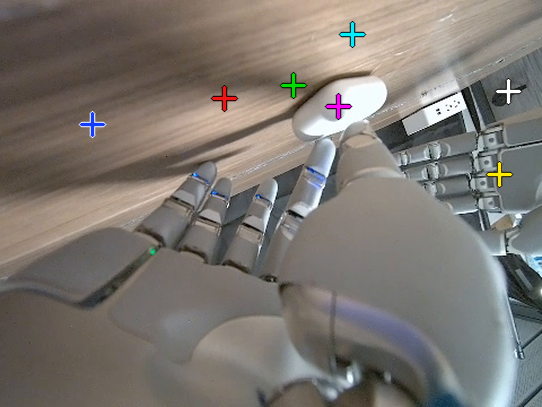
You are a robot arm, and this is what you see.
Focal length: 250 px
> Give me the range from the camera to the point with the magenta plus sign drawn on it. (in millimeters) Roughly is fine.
128 mm
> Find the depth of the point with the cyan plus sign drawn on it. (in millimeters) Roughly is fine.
108 mm
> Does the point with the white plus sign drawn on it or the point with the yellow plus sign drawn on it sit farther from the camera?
the point with the white plus sign drawn on it
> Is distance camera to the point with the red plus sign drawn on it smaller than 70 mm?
no
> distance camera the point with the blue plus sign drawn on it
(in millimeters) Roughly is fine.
76 mm
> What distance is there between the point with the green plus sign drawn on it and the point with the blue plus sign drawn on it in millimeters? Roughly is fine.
90 mm
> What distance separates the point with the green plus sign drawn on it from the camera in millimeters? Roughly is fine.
127 mm
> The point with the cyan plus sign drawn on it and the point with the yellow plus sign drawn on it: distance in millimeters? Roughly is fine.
252 mm
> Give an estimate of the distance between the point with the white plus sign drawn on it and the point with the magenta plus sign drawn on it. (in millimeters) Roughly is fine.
2027 mm
